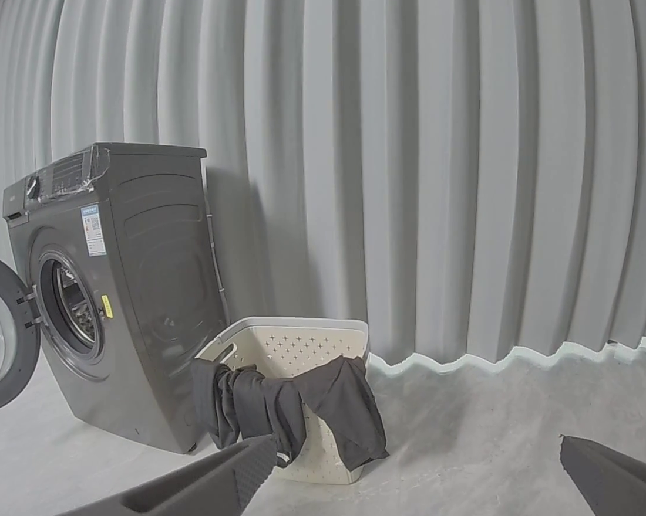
<question>Compute the depth of the point at column 512, row 447 in camera coordinates.
A: 206cm B: 63cm C: 35cm D: 114cm</question>
<answer>B</answer>
<question>For this image, determine the depth of the point at column 447, row 284.
A: 52cm B: 187cm C: 99cm D: 356cm</question>
<answer>C</answer>
<question>Give me the depth of the point at column 413, row 319.
A: 24cm B: 110cm C: 66cm D: 40cm</question>
<answer>B</answer>
<question>Say how far the point at column 447, row 284 is from the point at column 413, row 319.
A: 9cm B: 30cm C: 14cm D: 20cm</question>
<answer>D</answer>
<question>If I drew a straight line from the point at column 493, row 243 to the point at column 531, row 204, how long would it be?
A: 20cm B: 39cm C: 77cm D: 153cm</question>
<answer>A</answer>
<question>At what distance from the camera does the point at column 379, row 36 appear?
A: 15cm B: 27cm C: 48cm D: 86cm</question>
<answer>D</answer>
<question>If I'm looking through this camera, how far away is the point at column 544, row 366?
A: 17cm B: 53cm C: 30cm D: 93cm</question>
<answer>D</answer>
